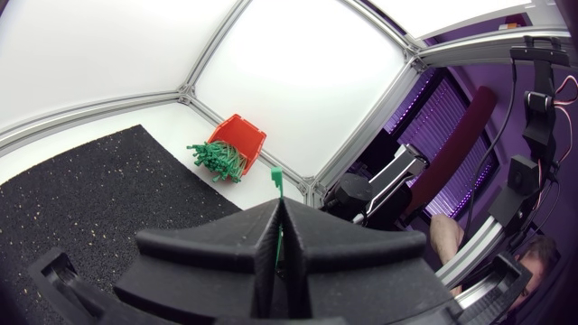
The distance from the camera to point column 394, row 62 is 703 mm.
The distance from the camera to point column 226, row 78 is 816 mm.
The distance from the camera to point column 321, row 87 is 778 mm.
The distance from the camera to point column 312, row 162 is 872 mm.
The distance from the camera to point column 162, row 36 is 497 mm.
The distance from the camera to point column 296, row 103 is 811 mm.
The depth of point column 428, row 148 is 2377 mm.
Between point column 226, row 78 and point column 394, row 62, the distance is 713 mm.
